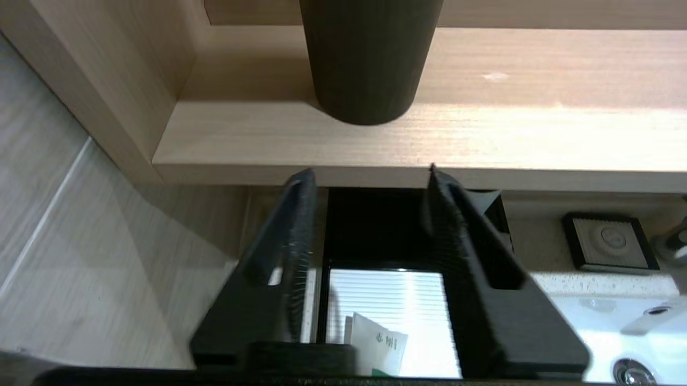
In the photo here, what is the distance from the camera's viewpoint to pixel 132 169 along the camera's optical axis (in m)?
0.18

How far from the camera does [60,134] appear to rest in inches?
5.90

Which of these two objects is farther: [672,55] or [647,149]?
[672,55]

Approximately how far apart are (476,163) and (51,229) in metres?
0.20

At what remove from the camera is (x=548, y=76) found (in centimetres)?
21.9

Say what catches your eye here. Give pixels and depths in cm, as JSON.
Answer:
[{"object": "box", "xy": [376, 225], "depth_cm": 41.1}, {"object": "short packet", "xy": [378, 346], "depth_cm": 30.5}]

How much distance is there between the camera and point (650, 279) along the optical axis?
0.44m

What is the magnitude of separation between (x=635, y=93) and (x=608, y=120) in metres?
0.04

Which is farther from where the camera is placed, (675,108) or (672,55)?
(672,55)

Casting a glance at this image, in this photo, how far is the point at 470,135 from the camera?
0.617ft

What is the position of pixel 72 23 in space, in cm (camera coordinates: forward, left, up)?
(12.7, 9.9, 6.4)

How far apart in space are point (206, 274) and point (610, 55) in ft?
1.18

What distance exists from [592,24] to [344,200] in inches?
11.29

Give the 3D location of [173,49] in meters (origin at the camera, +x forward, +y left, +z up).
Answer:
(0.198, 0.097, 0.085)

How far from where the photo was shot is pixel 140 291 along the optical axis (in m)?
0.21

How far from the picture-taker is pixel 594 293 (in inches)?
17.07

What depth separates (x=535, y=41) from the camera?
0.24 metres

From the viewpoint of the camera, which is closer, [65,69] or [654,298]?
[65,69]
